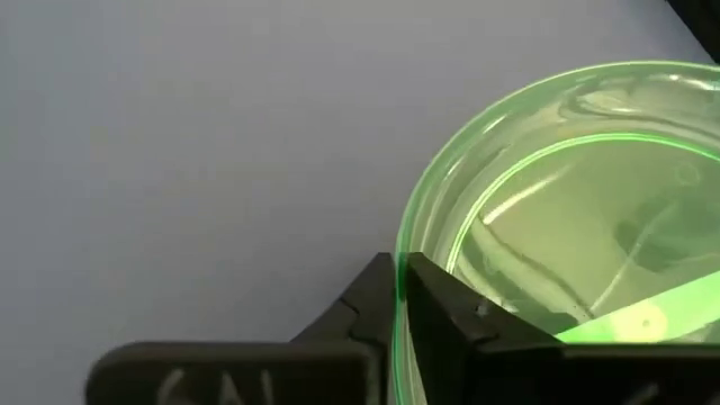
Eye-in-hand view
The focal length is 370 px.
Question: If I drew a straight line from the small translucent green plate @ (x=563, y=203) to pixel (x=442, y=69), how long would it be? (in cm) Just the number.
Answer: 5.9

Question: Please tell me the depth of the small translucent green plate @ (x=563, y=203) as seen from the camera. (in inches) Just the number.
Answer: 4.7

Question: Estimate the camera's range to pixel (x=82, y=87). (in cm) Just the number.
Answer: 8.8

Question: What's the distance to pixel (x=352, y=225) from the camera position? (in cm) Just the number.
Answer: 9.7

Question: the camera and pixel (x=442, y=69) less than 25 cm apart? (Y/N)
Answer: Y

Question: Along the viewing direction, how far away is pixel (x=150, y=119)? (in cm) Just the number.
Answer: 9.0

